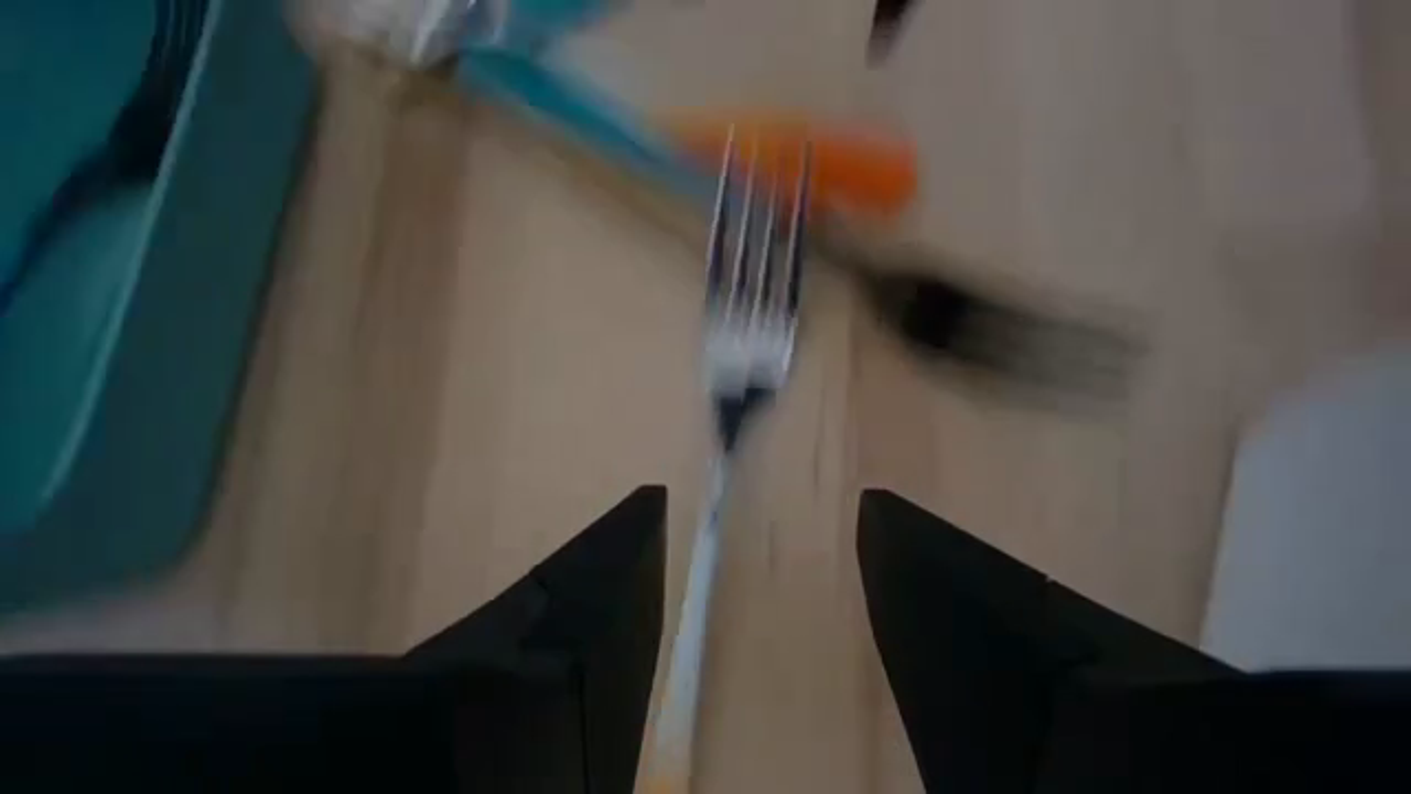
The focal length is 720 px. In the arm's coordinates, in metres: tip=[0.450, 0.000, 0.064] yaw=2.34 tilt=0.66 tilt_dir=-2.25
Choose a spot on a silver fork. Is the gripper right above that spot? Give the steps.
Silver fork: pixel (752, 287)
Spot straight below the gripper: (781, 567)
Error right in the picture ~ -0.005 m
Error up in the picture ~ 0.072 m
Picture right, in the arm's axes = (cos(yaw), sin(yaw)) = (cos(2.34), sin(2.34)) = (-0.696, 0.718)
Picture up, in the arm's axes = (-sin(yaw), cos(yaw)) = (-0.718, -0.696)
Move = error right * picture right + error up * picture up = -0.005 * (-0.696, 0.718) + 0.072 * (-0.718, -0.696) = (-0.048, -0.054) m
Target = tip + move = (0.450, 0.000) + (-0.048, -0.054) = (0.402, -0.054) m
Distance to move = sqrt((-0.048)**2 + (-0.054)**2) = 0.072 m
Lined up (within 0.02 m)? 0.072 >= 0.02, so no
